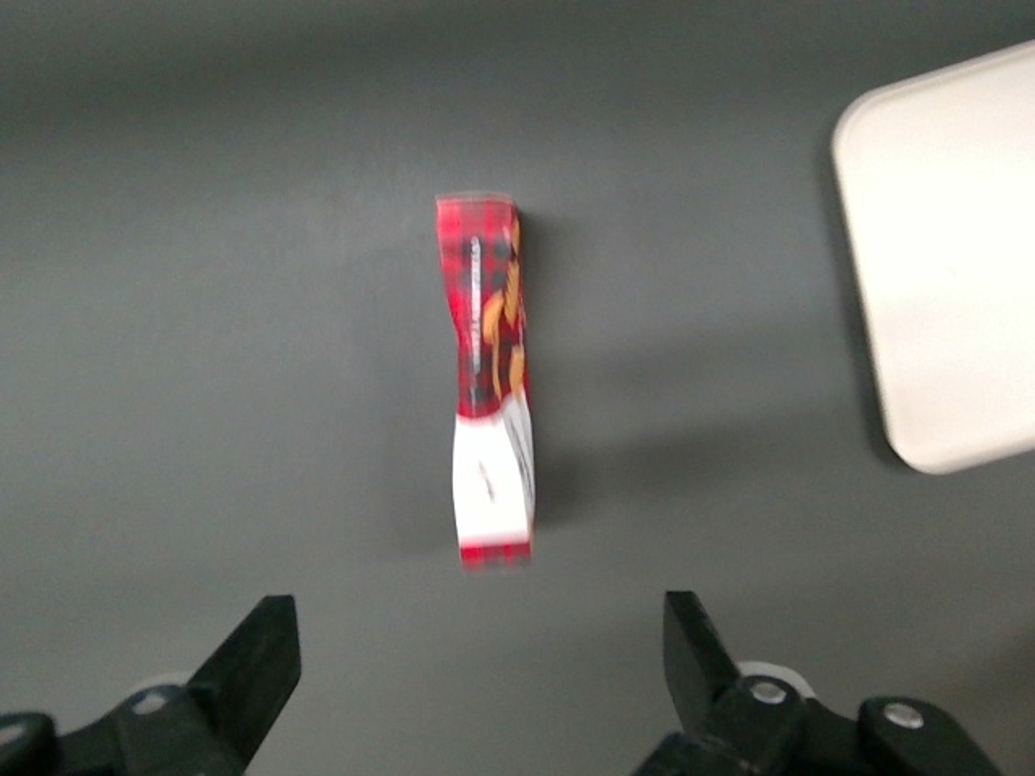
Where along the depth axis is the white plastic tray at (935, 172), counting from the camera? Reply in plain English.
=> The depth is 425 mm.
